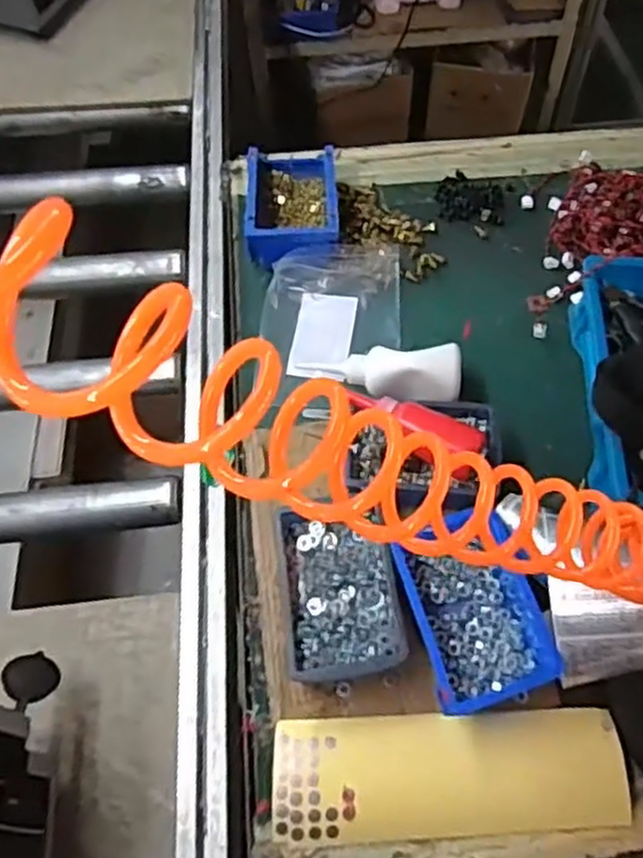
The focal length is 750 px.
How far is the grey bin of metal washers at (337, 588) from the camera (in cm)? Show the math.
Endpoints: (337, 525), (337, 684)
Real size ≈ 13.5 cm
Size in pixels = 684 − 525 = 159 px
Depth = focal length × real size / size in pixels = 750 × 13.5 / 159 = 63.7 cm
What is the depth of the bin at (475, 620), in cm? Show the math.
Endpoints: (399, 546), (455, 716)
Real size ≈ 15.0 cm
Size in pixels = √((455 − 399)² + (716 − 546)²) = 179 px
Depth = focal length × real size / size in pixels = 750 × 15.0 / 179 = 62.8 cm
